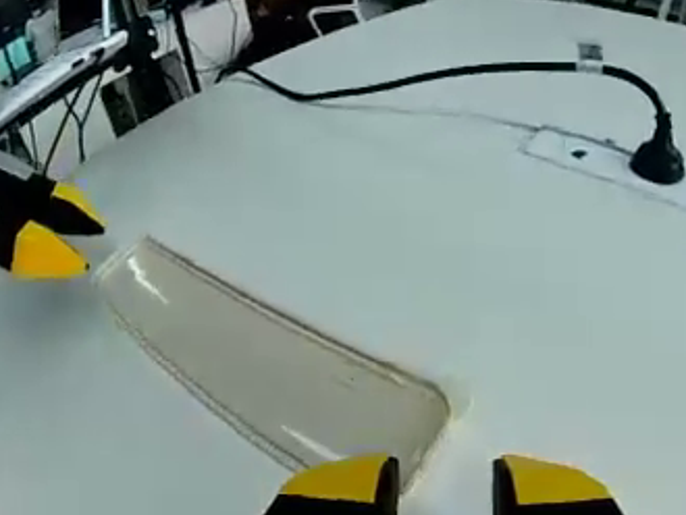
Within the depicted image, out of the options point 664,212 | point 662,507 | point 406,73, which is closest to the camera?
point 662,507

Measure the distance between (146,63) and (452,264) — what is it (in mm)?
587

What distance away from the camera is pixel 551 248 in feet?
0.656

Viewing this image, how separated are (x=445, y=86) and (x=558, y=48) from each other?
0.182 meters

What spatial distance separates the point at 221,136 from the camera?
15.57 inches

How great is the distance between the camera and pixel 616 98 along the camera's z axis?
1.030 feet

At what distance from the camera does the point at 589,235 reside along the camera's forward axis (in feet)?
0.656

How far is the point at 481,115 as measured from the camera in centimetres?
32.2

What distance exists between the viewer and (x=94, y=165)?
0.442m

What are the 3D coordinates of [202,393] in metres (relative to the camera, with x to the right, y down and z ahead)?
(-0.065, 0.059, 0.184)

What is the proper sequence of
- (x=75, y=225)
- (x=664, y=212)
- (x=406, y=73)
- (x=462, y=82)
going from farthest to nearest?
(x=406, y=73) > (x=462, y=82) > (x=75, y=225) > (x=664, y=212)

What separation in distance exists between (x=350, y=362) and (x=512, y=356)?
6.6cm

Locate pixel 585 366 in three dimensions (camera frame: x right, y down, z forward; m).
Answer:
(0.093, 0.043, 0.149)

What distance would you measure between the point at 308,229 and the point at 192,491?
0.155m

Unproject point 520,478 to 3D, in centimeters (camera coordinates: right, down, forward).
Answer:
(3.8, 5.1, 8.5)

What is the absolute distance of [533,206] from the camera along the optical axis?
227 mm

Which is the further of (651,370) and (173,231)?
(173,231)

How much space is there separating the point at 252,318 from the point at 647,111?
342mm

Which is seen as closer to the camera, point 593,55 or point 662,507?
point 662,507

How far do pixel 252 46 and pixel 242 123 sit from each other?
1.662 meters

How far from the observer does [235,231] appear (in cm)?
26.9

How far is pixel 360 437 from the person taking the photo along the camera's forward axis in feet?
0.501

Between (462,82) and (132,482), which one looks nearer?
(132,482)
